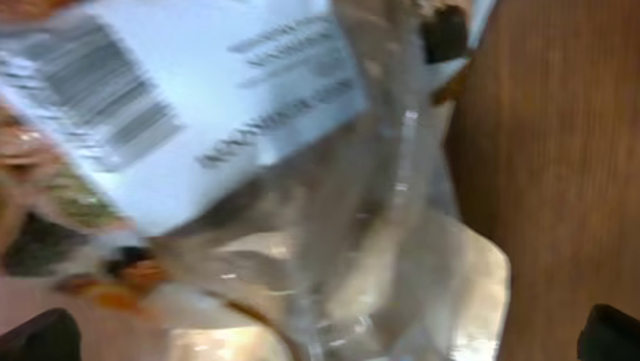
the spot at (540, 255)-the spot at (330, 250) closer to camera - The spot at (330, 250)
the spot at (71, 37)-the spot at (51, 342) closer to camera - The spot at (71, 37)
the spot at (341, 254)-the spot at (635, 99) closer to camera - The spot at (341, 254)
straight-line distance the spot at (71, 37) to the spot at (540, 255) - 14.2 centimetres
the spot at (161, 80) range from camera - 6.2 centimetres
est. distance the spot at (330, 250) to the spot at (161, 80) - 4.0 centimetres
